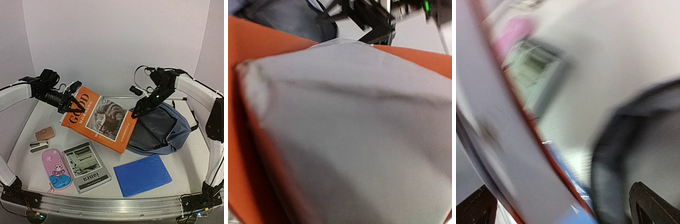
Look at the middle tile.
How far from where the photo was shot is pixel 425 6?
25.5 cm

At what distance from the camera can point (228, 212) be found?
0.201m

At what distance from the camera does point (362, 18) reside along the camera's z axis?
283 millimetres

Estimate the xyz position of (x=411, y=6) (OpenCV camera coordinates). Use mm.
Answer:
(135, -192, 261)

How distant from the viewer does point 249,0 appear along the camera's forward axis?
0.296 metres

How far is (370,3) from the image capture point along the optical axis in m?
0.252

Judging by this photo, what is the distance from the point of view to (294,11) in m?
0.389

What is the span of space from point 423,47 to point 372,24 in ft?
1.654

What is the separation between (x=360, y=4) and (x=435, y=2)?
0.466ft

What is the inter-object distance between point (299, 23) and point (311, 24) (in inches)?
1.55

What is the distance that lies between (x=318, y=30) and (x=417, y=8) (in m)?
0.281

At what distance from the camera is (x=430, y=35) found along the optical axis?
594 millimetres

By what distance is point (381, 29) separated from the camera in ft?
0.783

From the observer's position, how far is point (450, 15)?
24.6 centimetres

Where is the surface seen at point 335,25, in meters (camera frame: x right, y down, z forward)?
(-0.010, -0.248, 0.453)

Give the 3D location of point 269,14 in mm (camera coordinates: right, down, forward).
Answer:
(-161, -227, 336)

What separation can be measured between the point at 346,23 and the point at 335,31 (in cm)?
26.4
